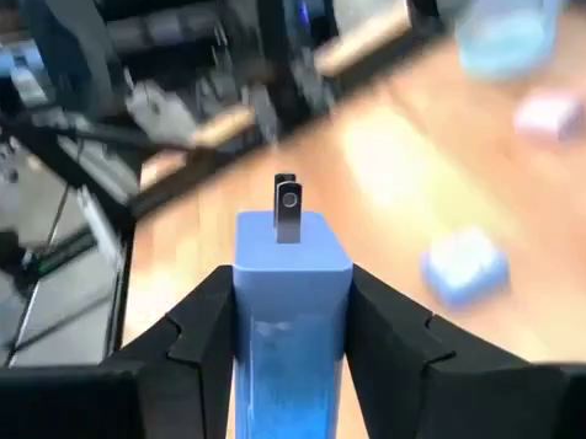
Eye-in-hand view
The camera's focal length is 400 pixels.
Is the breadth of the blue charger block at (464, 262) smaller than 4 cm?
no
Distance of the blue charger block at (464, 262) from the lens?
Somewhere near 13.1 in.
